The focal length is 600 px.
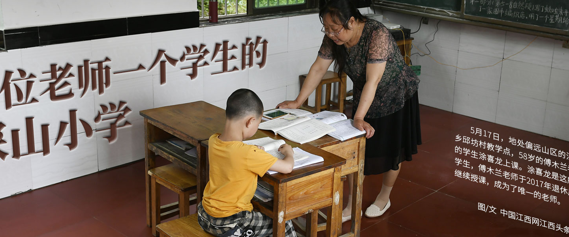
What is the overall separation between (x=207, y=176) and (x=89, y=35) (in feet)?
5.21

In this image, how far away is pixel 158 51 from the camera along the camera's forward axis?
14.6ft

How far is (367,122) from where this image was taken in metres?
3.28

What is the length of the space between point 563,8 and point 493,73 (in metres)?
0.97

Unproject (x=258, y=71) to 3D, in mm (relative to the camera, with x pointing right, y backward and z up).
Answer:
(-220, -5183, 402)

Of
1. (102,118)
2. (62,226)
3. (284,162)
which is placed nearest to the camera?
(284,162)

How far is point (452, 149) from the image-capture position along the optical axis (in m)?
4.94

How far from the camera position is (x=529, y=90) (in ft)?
17.4

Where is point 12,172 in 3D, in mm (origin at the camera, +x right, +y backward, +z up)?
(-1720, -3906, -344)

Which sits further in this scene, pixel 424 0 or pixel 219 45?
pixel 424 0

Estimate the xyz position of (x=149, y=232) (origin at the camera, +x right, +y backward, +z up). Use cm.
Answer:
(-78, -353, -66)

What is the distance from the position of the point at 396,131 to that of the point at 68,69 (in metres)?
2.15

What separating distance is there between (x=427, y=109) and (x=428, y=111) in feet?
0.34

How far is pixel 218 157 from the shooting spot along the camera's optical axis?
2515 mm

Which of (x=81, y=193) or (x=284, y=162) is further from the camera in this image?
(x=81, y=193)

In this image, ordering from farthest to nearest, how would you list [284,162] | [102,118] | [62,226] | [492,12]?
1. [492,12]
2. [102,118]
3. [62,226]
4. [284,162]

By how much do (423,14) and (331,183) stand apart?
3391 millimetres

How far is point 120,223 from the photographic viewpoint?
11.9 ft

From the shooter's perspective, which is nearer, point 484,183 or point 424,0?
point 484,183

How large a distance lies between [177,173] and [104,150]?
49.4 inches

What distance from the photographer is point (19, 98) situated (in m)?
3.79

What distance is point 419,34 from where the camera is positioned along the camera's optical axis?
607 centimetres

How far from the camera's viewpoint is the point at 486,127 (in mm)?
5531
